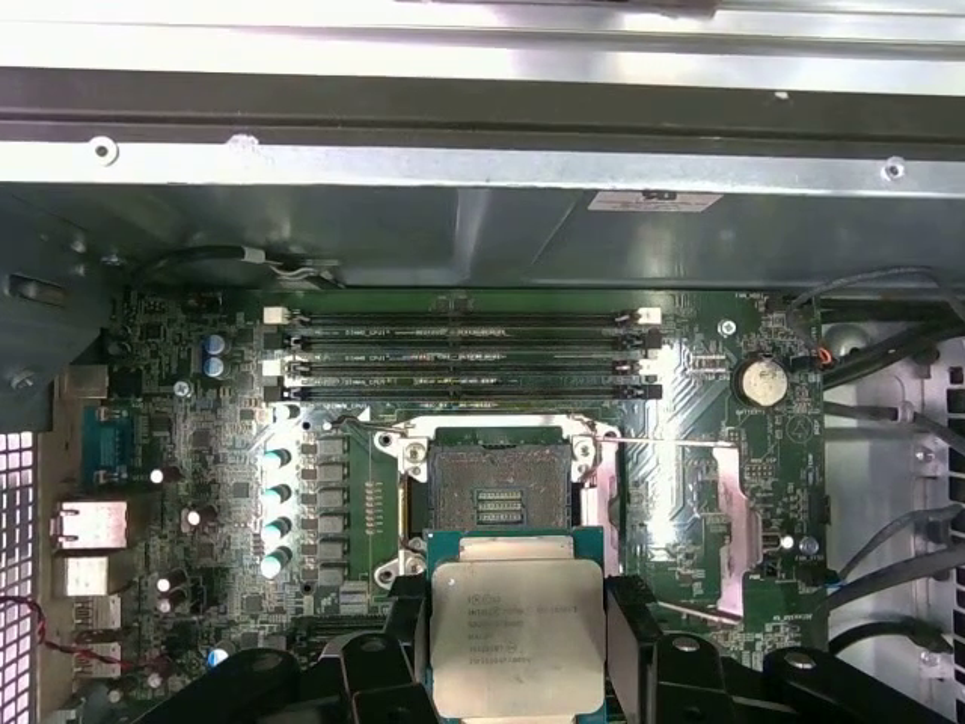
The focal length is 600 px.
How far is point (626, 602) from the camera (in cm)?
12.9
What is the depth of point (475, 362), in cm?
25.0
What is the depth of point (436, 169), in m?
0.102
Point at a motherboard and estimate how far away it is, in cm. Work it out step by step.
Pixel: (282, 441)
Endpoints: (63, 506), (822, 468)
Size in the image = sqrt((822 - 63)^2 + (506 - 468)^2) = 760 px
True size: about 30.4 cm
Depth = focal length * true size / size in the image = 600 * 30.4 / 760 = 24.0 cm
